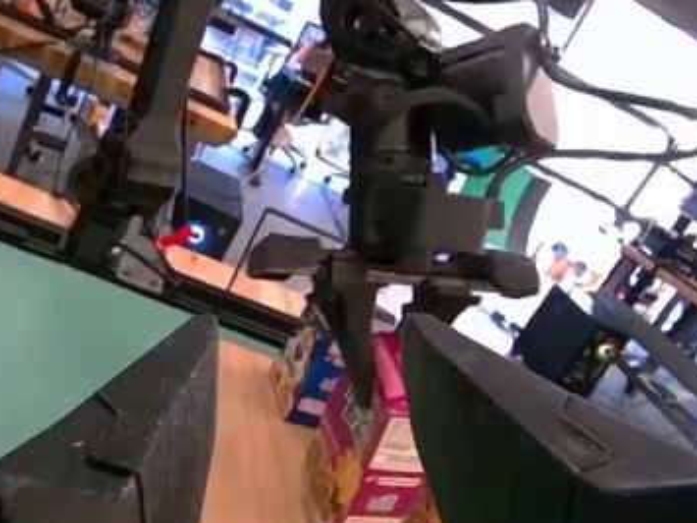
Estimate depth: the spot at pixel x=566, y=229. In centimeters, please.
It's roughly 427.4 cm from the lens.
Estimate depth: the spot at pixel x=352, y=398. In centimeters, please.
It's roughly 44.2 cm from the lens.
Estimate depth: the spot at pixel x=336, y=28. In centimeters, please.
It's roughly 43.8 cm from the lens.
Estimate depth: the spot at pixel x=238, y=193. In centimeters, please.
It's roughly 236.5 cm from the lens.
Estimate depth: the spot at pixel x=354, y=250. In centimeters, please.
It's roughly 40.8 cm from the lens.
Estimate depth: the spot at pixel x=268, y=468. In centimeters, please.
It's roughly 46.9 cm from the lens.
